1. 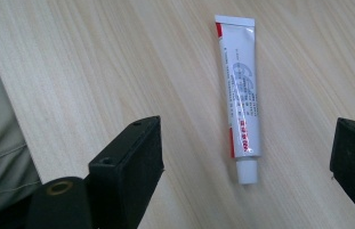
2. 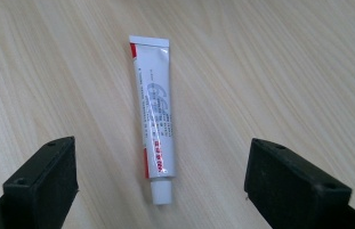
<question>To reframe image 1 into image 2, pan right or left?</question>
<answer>Right.</answer>
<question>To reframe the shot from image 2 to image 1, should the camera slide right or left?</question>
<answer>Left.</answer>
